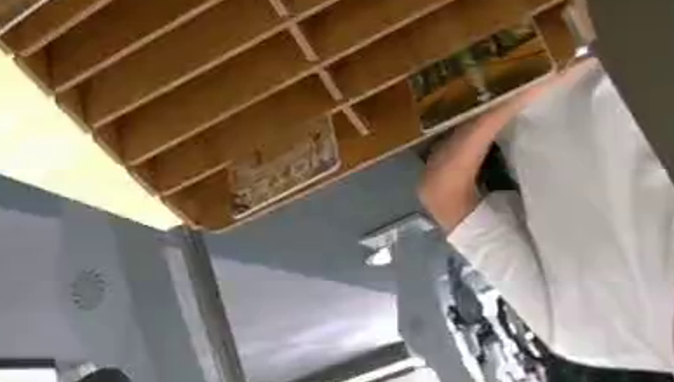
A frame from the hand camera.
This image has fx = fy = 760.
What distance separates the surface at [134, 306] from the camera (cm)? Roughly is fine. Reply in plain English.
The range from the camera to the surface at [134, 306] is 152 cm.
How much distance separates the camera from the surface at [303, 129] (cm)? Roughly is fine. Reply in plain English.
In camera coordinates, the surface at [303, 129] has a depth of 36 cm.
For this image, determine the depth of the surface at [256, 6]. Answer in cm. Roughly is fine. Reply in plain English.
Relative to the camera, the surface at [256, 6] sits at a depth of 31 cm.
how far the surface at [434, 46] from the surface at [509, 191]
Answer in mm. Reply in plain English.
As the crow flies, the surface at [434, 46] to the surface at [509, 191] is 817 mm.
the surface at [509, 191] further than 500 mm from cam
Yep
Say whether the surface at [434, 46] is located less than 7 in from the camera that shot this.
Nope
